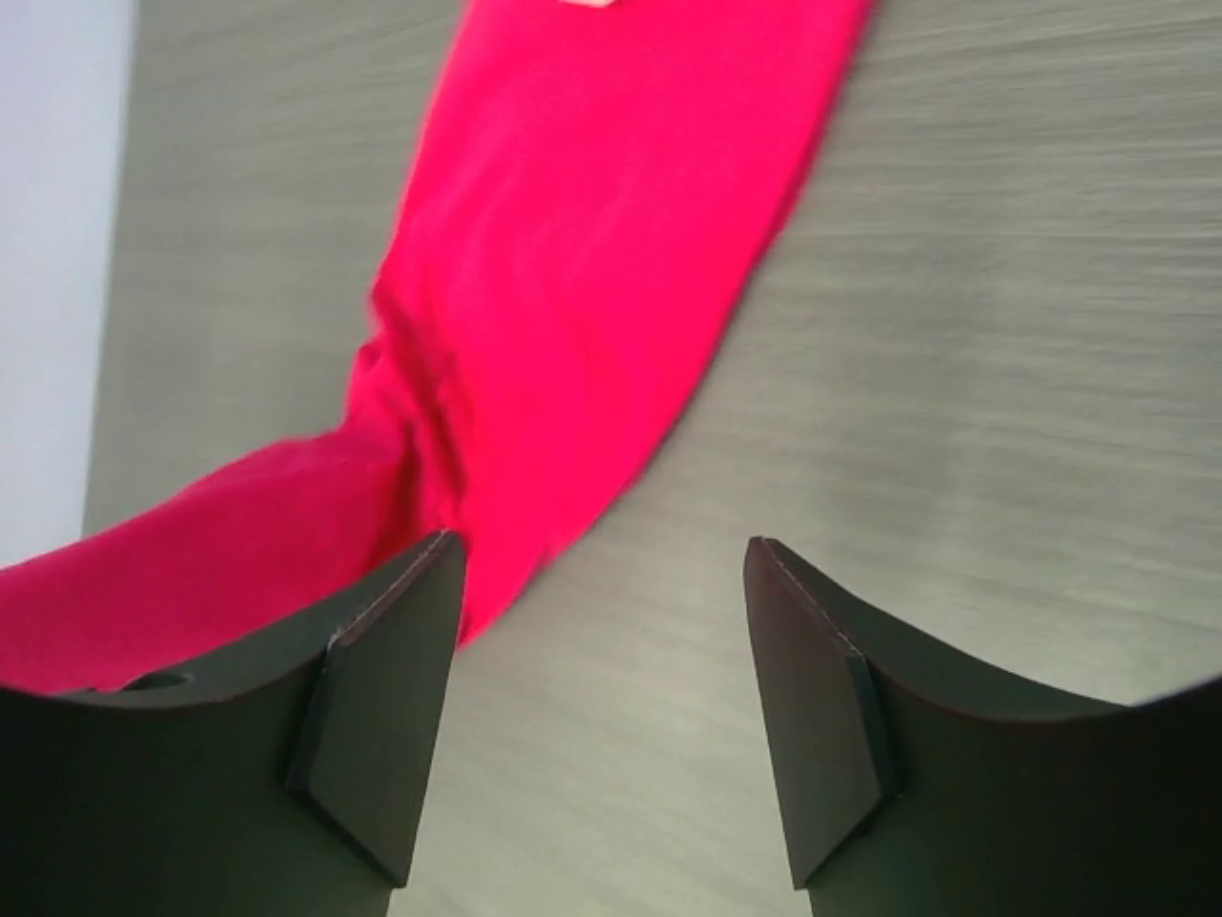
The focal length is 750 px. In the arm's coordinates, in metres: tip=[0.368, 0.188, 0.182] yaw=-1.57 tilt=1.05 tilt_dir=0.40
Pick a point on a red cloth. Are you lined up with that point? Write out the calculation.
Red cloth: at (613, 157)
Where the gripper would land if lowered straight down: (846, 525)
Gap right in the image ≈ -0.099 m
Gap up in the image ≈ 0.163 m
Image right, in the arm's axes = (cos(yaw), sin(yaw)) = (cos(-1.57), sin(-1.57)) = (0.001, -1.000)
Image up, in the arm's axes = (-sin(yaw), cos(yaw)) = (1.000, 0.001)
Move = gap right * image right + gap up * image up = -0.099 * (0.001, -1.000) + 0.163 * (1.000, 0.001) = (0.163, 0.099) m
New position = tip + move = (0.368, 0.188) + (0.163, 0.099) = (0.531, 0.287) m
Length of the move = sqrt(0.163^2 + 0.099^2) = 0.191 m
Lined up (within 0.02 m)? 0.191 >= 0.02, so no
